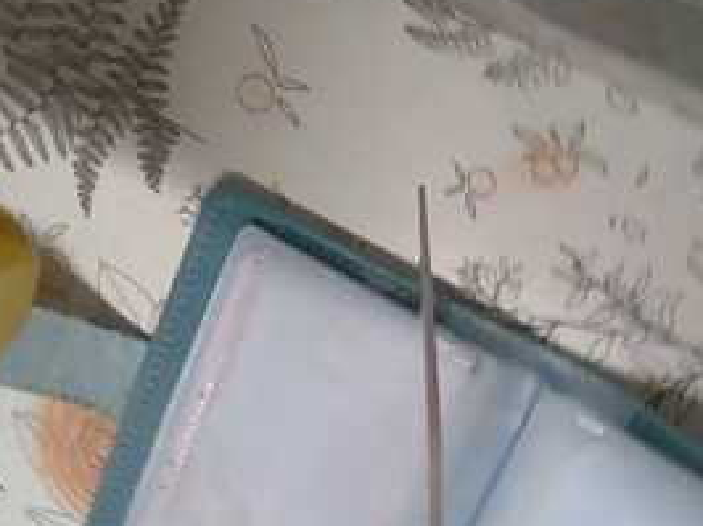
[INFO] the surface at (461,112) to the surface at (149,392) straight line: 9.2cm
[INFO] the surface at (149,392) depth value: 23.1cm
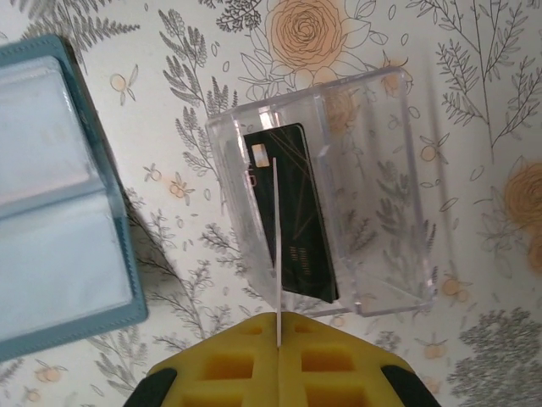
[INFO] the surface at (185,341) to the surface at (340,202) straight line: 13.1cm
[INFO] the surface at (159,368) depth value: 6.4cm
